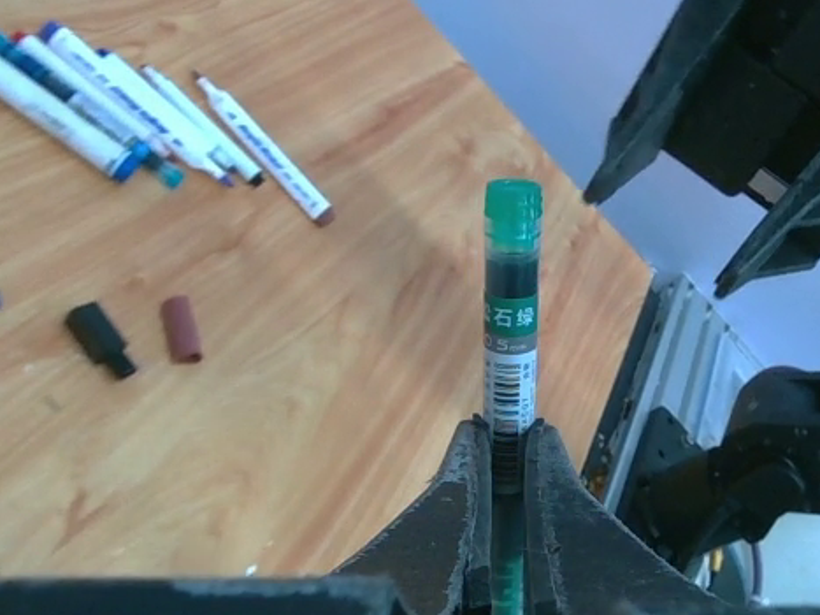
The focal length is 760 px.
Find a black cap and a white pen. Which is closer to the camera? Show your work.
Black cap: pixel (88, 325), depth ≈ 30.9 cm
White pen: pixel (239, 120), depth ≈ 42.7 cm
Depths: 30.9 < 42.7
Closer to the camera: black cap
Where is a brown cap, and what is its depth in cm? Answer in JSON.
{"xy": [181, 334], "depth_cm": 34.2}
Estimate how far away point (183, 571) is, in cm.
30.1
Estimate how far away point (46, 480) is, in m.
0.282
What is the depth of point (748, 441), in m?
0.446
